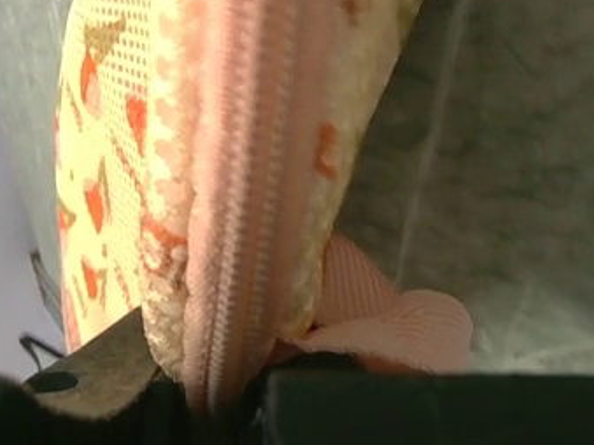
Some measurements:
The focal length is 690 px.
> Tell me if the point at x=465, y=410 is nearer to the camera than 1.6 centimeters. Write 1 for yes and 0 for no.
0
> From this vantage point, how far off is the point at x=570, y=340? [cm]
13.8 centimeters
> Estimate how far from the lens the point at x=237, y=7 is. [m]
0.061 meters
